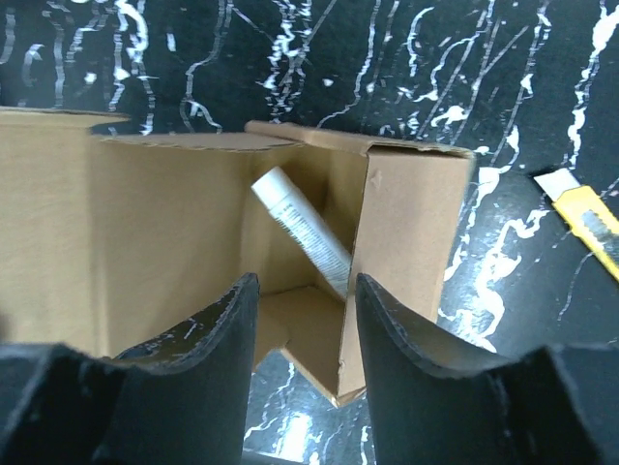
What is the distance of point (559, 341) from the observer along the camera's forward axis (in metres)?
0.273

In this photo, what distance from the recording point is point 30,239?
0.111 meters

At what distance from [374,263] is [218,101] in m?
0.160

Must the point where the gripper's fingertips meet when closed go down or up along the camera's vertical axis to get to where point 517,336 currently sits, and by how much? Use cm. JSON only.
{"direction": "down", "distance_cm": 5.3}

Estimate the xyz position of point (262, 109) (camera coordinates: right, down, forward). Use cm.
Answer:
(-3.3, -8.2, 24.5)

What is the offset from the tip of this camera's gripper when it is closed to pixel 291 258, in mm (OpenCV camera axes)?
(-13, -5, 107)

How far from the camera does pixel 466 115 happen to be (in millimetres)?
240

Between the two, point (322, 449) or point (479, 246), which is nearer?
point (479, 246)

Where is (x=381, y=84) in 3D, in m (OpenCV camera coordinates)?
(0.043, -0.096, 0.238)

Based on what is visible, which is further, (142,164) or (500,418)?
(142,164)

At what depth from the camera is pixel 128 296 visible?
145 millimetres

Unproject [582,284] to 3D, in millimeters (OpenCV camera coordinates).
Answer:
(189, 33, 262)

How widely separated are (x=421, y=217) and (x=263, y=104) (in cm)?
13.6

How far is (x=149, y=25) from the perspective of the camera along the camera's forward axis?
23.6 cm

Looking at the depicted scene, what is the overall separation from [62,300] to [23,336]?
1.4cm

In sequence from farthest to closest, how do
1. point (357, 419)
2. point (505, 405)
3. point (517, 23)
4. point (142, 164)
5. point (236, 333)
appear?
1. point (357, 419)
2. point (517, 23)
3. point (142, 164)
4. point (236, 333)
5. point (505, 405)

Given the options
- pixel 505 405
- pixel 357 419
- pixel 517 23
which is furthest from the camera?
pixel 357 419

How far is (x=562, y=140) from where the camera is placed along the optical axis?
24.0 centimetres

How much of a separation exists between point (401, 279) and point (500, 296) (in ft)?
0.452

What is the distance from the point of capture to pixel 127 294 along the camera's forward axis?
144mm

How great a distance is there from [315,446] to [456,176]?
24.6 cm

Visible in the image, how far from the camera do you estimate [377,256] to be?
0.505 feet

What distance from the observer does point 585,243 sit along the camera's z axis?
9.93 inches

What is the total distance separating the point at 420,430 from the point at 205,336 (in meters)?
0.050

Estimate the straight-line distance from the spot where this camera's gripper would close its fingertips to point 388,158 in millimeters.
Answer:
57

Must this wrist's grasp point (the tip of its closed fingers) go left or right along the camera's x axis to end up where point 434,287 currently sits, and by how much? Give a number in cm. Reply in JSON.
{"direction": "right", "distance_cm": 6.2}

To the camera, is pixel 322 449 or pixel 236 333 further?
pixel 322 449
